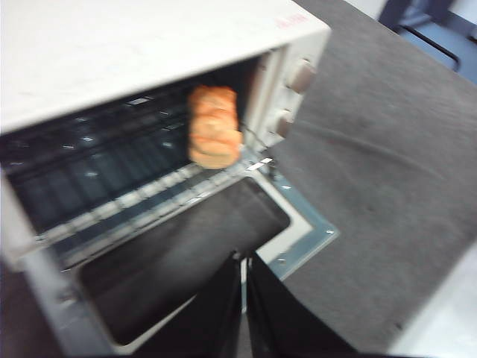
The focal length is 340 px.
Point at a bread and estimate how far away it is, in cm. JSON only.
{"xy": [213, 125], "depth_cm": 36.1}
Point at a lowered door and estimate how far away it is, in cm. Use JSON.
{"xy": [185, 260], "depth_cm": 38.7}
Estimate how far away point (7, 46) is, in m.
0.246
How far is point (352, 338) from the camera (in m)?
0.374
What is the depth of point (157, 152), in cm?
45.4
